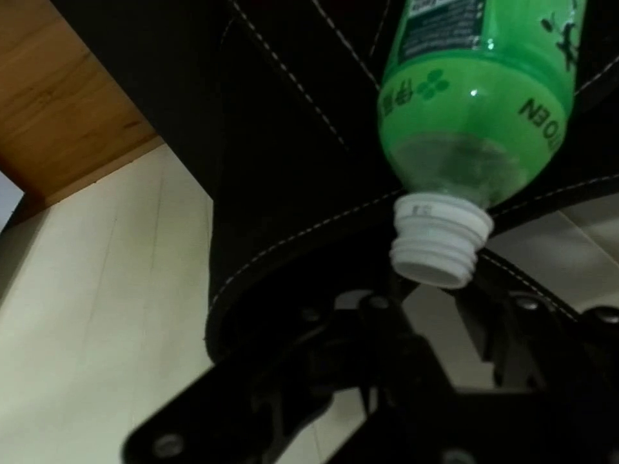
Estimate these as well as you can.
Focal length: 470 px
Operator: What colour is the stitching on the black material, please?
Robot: White or pale grey
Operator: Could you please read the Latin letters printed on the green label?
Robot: The letters appear to read "ITOEN".
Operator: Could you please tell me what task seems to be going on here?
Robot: A green bottle seems to be being handled, with its neck pointing downwards.
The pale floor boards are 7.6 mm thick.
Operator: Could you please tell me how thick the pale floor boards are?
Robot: The pale floor boards are 7.6 mm thick.
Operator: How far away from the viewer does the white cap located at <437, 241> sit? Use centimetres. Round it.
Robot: Approximately 14 centimetres.
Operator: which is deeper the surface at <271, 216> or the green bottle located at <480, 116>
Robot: The surface at <271, 216>.
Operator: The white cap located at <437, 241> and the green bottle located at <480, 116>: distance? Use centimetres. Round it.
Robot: Approximately 4 centimetres.
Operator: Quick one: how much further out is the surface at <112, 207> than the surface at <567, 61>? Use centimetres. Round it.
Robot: Approximately 67 centimetres.
